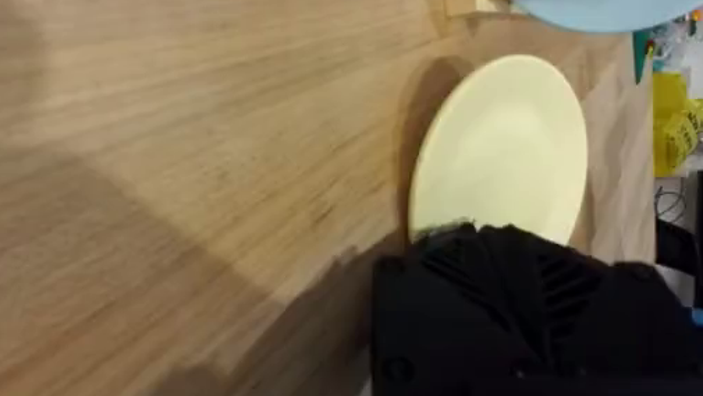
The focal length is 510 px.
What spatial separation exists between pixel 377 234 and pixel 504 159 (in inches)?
2.59

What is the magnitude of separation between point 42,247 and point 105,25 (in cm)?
4.3

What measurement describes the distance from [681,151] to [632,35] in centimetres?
145.9

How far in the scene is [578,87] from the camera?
1.361ft

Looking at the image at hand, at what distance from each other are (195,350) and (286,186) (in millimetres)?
47

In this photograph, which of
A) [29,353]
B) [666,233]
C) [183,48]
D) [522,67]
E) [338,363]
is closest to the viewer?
[29,353]

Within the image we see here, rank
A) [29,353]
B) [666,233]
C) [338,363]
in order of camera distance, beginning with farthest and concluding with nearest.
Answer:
[666,233], [338,363], [29,353]

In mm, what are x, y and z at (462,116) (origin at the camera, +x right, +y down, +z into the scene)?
(42, -30, 189)

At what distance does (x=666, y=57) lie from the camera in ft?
6.367

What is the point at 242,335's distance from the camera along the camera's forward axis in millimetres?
127

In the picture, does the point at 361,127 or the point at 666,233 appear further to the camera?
the point at 666,233

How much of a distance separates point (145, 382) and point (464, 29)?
0.194 m

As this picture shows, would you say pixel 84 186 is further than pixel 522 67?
No

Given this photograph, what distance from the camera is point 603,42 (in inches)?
19.78

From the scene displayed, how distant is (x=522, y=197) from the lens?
211 millimetres

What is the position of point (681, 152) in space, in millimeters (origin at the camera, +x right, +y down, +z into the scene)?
(1221, -167, 1857)

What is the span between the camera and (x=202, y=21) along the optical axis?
11.5cm

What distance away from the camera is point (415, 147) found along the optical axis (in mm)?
178

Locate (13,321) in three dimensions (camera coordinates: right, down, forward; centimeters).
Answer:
(-5.7, 2.1, 8.6)

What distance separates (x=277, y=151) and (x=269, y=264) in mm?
30

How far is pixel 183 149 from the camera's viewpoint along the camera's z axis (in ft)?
0.366

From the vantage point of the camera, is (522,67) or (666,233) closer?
(522,67)

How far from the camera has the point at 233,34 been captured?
12.2 centimetres
